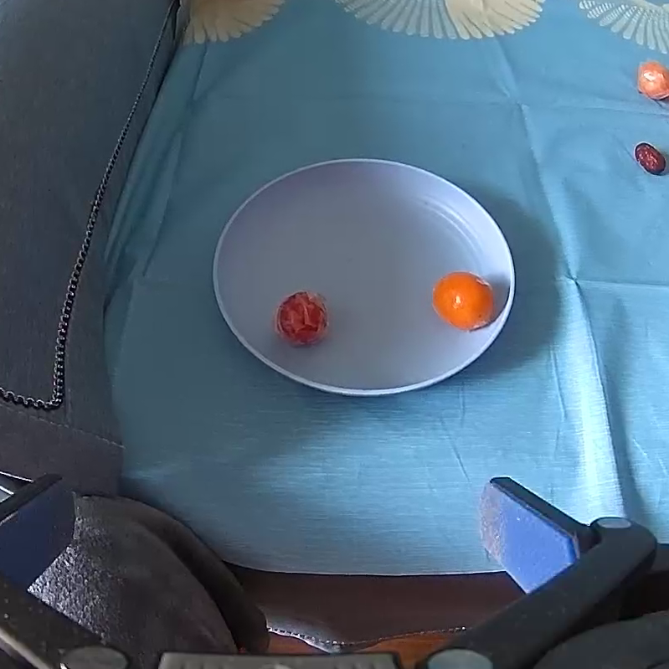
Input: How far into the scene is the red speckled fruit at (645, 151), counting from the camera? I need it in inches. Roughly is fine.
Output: 18 inches
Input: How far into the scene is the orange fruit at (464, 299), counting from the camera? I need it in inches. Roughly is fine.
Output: 15 inches
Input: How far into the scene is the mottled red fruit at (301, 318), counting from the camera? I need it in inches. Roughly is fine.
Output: 15 inches
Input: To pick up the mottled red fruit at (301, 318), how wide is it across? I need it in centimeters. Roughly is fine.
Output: 3 centimeters
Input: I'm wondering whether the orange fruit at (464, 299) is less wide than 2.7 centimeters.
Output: no
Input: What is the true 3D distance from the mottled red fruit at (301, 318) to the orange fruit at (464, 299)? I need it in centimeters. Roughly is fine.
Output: 10 centimeters
